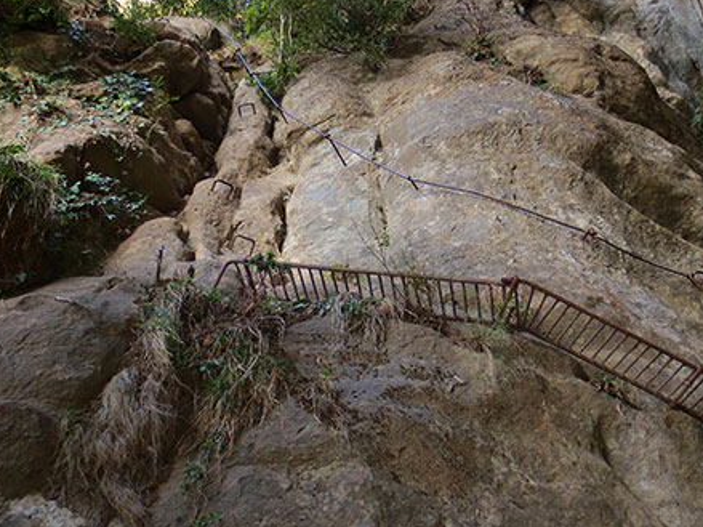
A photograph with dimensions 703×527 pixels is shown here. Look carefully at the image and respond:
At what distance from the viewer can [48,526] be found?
3.38 meters

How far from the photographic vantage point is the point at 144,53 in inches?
380

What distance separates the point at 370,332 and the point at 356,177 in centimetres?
351

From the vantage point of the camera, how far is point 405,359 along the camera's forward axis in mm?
4526

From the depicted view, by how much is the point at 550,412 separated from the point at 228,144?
7475 millimetres

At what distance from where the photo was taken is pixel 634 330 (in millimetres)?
4783

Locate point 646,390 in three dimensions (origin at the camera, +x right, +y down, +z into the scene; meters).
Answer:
(2.53, 1.09, 4.24)

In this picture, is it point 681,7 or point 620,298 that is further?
point 681,7

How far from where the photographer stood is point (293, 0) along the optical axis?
954 cm

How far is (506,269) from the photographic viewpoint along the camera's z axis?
209 inches

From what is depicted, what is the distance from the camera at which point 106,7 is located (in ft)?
28.1

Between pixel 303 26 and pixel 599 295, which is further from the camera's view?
pixel 303 26

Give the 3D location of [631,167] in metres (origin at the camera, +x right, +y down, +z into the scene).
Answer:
(3.77, -1.29, 6.60)

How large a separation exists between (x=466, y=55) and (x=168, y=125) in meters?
5.23

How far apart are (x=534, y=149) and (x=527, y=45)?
3424mm

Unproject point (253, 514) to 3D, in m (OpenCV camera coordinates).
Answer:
(-0.59, 1.57, 3.46)

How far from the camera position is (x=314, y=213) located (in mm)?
7353

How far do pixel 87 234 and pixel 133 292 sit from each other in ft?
5.51

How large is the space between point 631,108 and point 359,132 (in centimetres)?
440

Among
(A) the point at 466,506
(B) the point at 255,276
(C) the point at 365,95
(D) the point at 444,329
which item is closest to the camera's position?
(A) the point at 466,506

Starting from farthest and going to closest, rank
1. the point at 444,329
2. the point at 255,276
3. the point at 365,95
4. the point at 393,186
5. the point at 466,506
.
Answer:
the point at 365,95 > the point at 393,186 > the point at 255,276 > the point at 444,329 > the point at 466,506

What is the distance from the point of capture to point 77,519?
3.43 meters

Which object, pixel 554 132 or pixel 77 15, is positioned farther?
pixel 77 15
